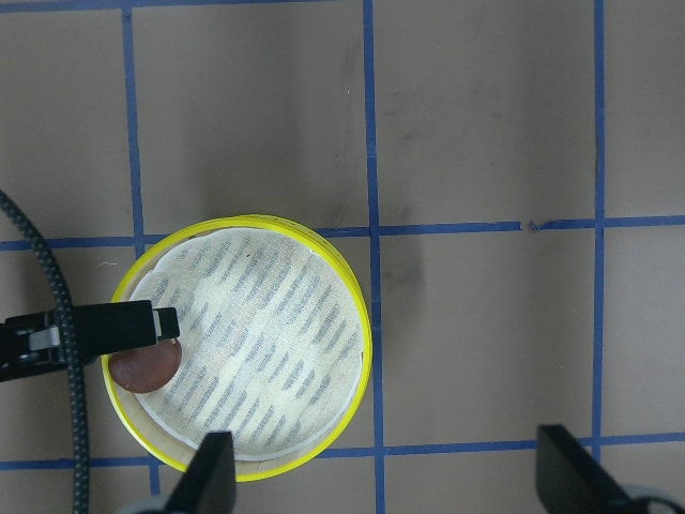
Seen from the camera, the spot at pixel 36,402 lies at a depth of 52.8cm.
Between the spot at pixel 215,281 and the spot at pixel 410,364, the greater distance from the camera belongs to the spot at pixel 410,364.
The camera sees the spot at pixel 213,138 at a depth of 50.6cm.
